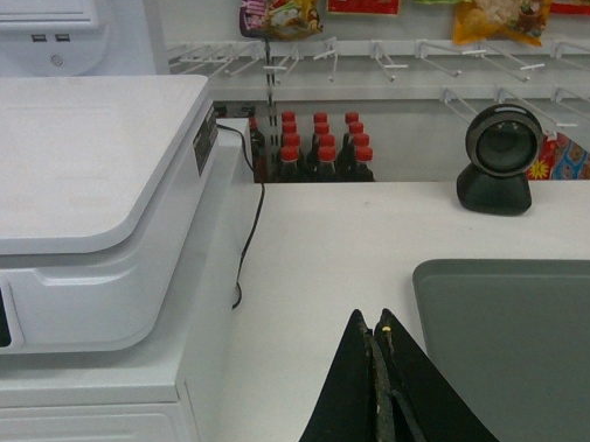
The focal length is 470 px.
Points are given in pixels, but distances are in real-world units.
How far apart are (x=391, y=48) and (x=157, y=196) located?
0.84 m

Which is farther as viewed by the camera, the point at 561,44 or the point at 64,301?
the point at 561,44

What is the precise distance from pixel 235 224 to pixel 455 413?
423 mm

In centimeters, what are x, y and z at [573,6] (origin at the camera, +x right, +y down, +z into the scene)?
(56.4, -43.8, 92.0)

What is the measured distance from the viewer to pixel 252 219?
60.5 cm

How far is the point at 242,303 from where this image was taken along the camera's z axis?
18.61 inches

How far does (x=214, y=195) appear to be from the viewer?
43.8 cm

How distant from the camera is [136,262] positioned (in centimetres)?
25.0

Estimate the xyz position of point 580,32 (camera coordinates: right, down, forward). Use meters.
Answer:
(0.611, -0.408, 0.972)

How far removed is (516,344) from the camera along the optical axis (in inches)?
15.93

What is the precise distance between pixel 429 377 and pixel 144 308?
20.9 cm

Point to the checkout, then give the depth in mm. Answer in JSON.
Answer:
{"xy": [328, 234], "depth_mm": 575}

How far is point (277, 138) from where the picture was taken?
109.5 cm

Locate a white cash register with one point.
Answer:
(59, 187)

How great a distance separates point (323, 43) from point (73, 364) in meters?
0.87

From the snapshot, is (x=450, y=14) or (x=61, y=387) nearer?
(x=61, y=387)

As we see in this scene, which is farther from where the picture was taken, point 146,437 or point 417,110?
point 417,110

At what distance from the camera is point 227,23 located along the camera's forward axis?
0.99 m

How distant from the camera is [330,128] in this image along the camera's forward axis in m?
1.04
